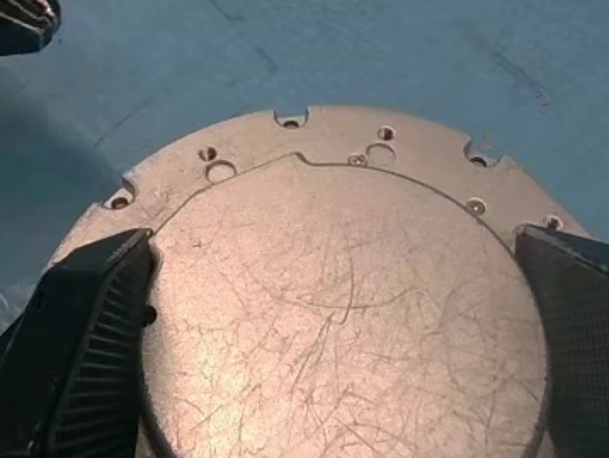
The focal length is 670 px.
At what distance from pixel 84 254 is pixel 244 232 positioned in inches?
0.94

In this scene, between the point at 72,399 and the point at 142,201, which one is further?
the point at 142,201

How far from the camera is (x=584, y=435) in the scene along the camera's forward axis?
87mm

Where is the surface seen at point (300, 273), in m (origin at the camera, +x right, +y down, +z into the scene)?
(-0.001, 0.006, 0.098)

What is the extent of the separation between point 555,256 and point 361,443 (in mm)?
37

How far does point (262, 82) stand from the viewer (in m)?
0.175

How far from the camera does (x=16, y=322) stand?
0.074 m

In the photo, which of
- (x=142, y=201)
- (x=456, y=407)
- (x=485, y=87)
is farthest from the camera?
(x=485, y=87)

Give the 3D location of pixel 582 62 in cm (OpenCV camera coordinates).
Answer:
(7.7, -4.7, 18.8)

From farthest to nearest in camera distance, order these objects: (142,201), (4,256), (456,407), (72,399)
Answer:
(4,256)
(142,201)
(456,407)
(72,399)

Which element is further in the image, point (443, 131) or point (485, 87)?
point (485, 87)

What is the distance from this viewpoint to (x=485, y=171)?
0.117 m

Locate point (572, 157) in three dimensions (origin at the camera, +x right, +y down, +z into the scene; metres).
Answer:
(0.067, -0.018, 0.172)

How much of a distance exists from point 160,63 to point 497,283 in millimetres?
113

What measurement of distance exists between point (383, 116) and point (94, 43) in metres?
0.093

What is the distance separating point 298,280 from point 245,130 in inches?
1.38

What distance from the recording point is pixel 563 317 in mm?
92

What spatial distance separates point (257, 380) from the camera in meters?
0.089

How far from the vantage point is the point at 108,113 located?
0.541ft

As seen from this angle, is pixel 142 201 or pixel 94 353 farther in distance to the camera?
pixel 142 201

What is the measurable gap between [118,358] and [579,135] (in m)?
0.138

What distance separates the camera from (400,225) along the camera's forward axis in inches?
4.01

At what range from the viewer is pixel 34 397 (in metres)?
0.065
